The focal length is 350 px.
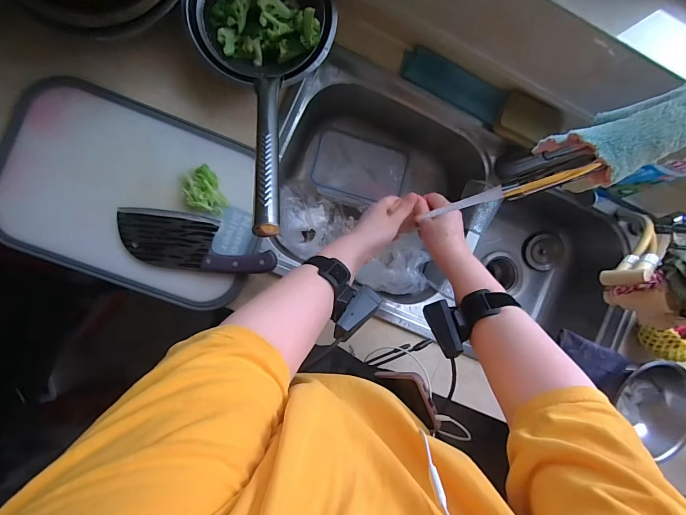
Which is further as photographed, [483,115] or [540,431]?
[483,115]

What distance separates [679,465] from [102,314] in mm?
1625

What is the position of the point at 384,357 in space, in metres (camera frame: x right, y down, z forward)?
(0.067, 0.162, 0.573)

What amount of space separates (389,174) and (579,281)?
1.664 ft

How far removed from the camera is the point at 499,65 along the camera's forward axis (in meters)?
0.579

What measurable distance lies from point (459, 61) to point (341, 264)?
0.428 metres

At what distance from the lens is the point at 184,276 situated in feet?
1.853

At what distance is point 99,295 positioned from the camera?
45.60 inches

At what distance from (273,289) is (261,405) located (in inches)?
5.00

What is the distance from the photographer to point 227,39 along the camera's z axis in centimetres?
52.2

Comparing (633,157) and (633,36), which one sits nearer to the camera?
(633,157)

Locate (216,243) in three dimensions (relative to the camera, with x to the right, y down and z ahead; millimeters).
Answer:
(-197, -22, 557)

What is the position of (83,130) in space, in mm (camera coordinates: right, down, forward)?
(-389, -191, 534)

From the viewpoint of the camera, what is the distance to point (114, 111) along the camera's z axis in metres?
0.540

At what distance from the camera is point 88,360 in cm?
120.1

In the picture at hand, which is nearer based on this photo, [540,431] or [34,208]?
[540,431]

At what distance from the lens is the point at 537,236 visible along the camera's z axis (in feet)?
2.687

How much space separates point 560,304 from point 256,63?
826 millimetres

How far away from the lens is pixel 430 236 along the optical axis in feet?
1.675

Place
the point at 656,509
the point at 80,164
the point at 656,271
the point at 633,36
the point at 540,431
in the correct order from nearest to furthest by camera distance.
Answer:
the point at 656,509
the point at 540,431
the point at 656,271
the point at 80,164
the point at 633,36

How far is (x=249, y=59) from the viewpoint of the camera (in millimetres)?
541

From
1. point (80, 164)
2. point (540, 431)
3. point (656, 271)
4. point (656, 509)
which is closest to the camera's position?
point (656, 509)

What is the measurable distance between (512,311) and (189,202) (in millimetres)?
473
